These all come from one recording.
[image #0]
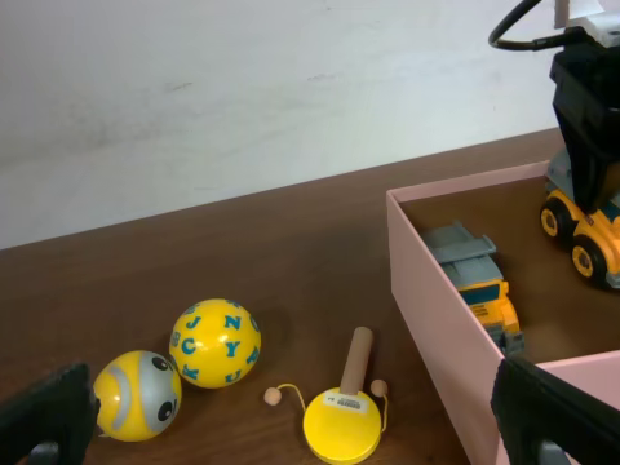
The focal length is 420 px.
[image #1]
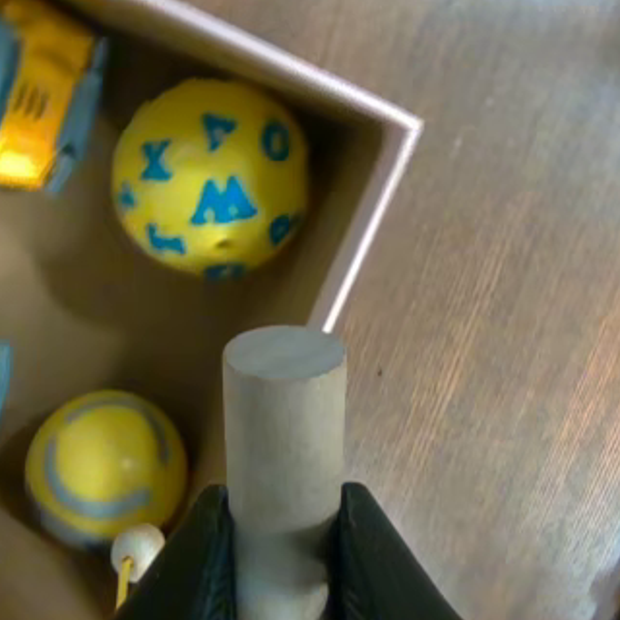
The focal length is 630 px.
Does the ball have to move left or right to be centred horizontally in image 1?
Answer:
right
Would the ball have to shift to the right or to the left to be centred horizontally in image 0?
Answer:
right
